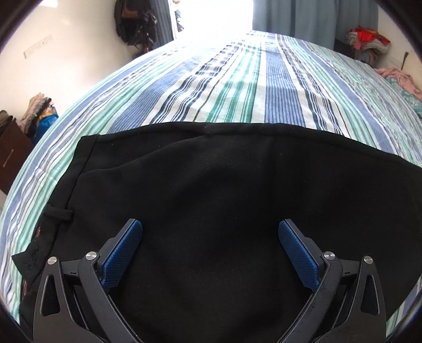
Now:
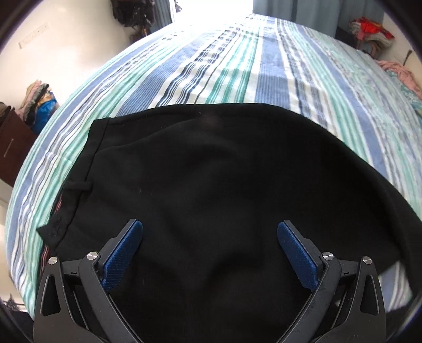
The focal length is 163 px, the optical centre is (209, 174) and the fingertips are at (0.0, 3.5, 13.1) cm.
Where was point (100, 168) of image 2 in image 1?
[82, 192]
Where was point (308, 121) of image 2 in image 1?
[326, 136]
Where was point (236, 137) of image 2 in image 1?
[246, 154]
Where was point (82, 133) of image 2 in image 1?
[72, 150]
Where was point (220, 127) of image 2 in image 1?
[226, 142]
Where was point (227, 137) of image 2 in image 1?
[235, 154]
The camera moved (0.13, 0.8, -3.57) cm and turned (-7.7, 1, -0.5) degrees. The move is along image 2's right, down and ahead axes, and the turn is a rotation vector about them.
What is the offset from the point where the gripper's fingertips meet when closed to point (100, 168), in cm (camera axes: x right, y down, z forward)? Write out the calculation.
Same point in image 1: (82, 192)
Lens distortion: too large to triangulate
Depth: about 14.8 cm
Right of the camera: about -11.7 cm
Down from the camera: about -0.6 cm
From the fingertips = (right, down, depth) - fingertips = (-11.7, -0.6, 14.8) - (0.0, 3.5, 13.1) = (-11.7, -4.1, 1.7) cm
Between the fingers? no
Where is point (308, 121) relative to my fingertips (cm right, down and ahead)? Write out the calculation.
Same point in image 1: (326, 136)
Lens distortion: too large to triangulate
Depth: about 14.2 cm
Right of the camera: about 10.4 cm
Down from the camera: about -5.6 cm
From the fingertips = (right, down, depth) - fingertips = (10.4, -5.6, 14.2) - (0.0, 3.5, 13.1) = (10.4, -9.1, 1.1) cm
Between the fingers? no
